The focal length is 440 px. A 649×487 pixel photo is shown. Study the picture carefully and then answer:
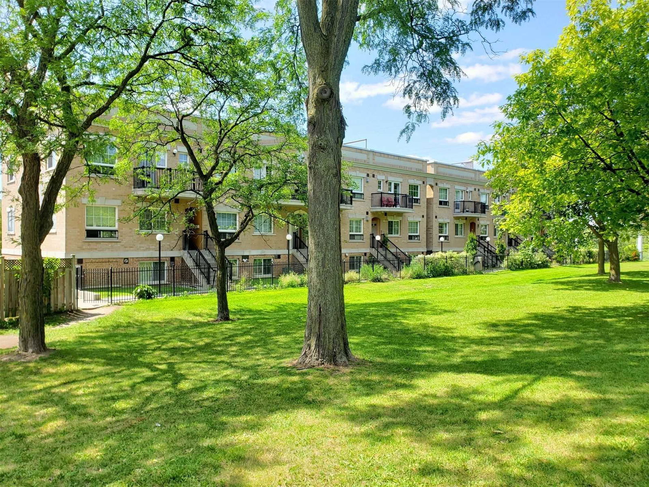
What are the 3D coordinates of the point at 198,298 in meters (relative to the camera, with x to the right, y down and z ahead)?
(-4.89, 2.13, 17.00)

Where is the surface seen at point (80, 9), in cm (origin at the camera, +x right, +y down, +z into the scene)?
(-441, -422, 791)

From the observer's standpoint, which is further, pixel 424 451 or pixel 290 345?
pixel 290 345

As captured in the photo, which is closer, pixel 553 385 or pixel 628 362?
pixel 553 385

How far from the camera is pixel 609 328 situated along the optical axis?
31.2 feet

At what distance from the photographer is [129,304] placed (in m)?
15.3

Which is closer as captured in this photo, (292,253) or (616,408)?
(616,408)

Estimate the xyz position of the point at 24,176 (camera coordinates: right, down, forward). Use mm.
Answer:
(-5479, -1226, 8016)

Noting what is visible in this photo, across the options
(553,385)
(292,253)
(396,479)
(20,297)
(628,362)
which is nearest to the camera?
(396,479)

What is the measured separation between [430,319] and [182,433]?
8269mm

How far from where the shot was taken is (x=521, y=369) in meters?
6.33

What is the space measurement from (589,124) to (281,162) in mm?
7433

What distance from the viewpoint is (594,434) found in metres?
3.96

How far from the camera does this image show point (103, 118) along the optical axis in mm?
18766

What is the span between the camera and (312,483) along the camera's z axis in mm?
3326

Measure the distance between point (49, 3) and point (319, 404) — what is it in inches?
310

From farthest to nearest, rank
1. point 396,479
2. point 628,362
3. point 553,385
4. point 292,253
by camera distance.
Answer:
1. point 292,253
2. point 628,362
3. point 553,385
4. point 396,479

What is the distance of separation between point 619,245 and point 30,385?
4488 cm

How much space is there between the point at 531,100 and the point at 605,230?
4440 mm

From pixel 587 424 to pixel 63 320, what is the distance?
490 inches

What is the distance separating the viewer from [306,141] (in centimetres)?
1245

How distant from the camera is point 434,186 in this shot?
127ft

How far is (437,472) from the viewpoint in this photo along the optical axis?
11.1 feet
